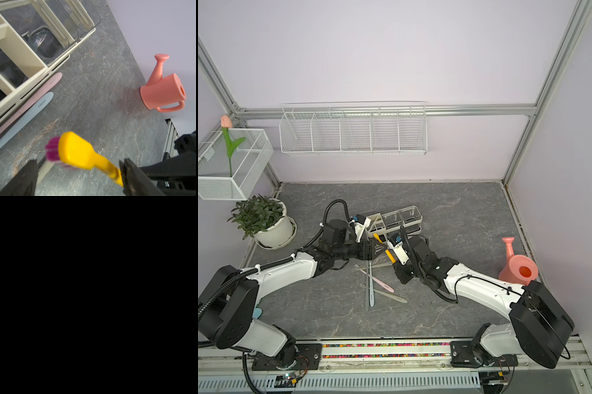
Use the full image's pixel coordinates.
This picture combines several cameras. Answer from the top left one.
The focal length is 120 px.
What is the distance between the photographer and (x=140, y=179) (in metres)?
0.079

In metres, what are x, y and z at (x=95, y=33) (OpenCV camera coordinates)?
(-0.012, -0.202, 0.411)

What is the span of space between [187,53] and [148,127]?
342 millimetres

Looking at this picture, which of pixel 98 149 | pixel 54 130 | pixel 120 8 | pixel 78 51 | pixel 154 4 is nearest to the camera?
pixel 54 130

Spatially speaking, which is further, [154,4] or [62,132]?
[154,4]

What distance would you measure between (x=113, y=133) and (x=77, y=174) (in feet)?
0.456

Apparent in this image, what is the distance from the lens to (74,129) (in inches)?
9.19

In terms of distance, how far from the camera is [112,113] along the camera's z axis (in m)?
0.340

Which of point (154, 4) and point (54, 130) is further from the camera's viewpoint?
point (154, 4)

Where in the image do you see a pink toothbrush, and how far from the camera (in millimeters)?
(34, 98), 187 millimeters

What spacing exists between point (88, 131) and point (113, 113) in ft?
0.359

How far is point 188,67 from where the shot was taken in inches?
23.05

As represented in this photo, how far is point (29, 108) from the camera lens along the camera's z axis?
0.586 ft

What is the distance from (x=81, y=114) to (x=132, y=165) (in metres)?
0.177

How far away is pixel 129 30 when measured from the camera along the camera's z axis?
626 millimetres

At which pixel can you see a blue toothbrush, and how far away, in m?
(22, 122), 0.164 m

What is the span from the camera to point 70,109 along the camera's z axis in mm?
239

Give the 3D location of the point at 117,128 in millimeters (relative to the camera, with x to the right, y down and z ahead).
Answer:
(49, 76, 336)

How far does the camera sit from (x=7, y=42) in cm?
8.9
